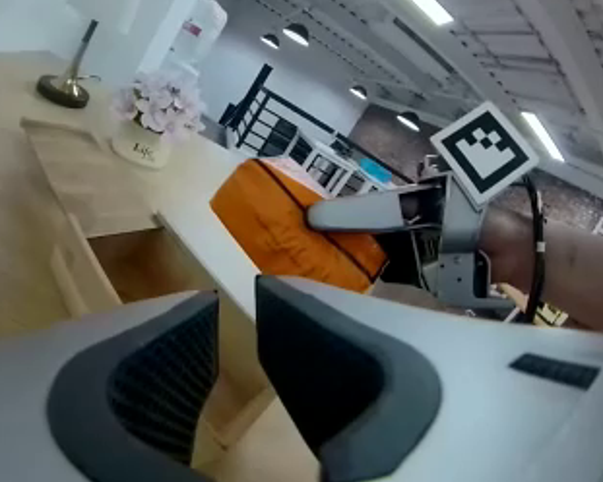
For pixel (305,256) and pixel (262,279), whose distance to the camera is larger? Tell me briefly. Pixel (305,256) is deeper.
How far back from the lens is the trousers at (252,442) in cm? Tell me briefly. I can't spot any trousers.
How far is the lamp at (101,16) from where the picture was taken in cm? Tell me briefly. It's roughly 37.6 centimetres from the lens.
Along the viewing direction, how far away is the orange pack at (284,219) in cm? Tell me briefly. About 26.2 centimetres from the camera.
Taking depth into account, what's the distance between pixel (412,8) and pixel (253,215) in cm? Tell me briefly. Around 383.2 centimetres.
